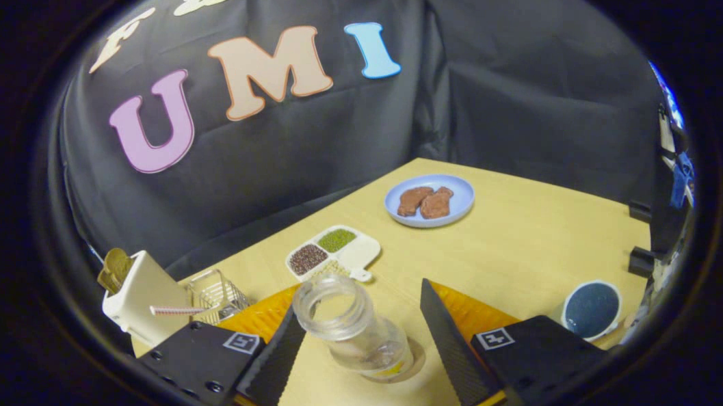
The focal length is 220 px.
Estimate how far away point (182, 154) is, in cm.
42.5
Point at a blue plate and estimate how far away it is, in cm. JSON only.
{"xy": [431, 180], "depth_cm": 55.1}
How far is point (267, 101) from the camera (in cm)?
51.8
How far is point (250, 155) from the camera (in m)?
0.542
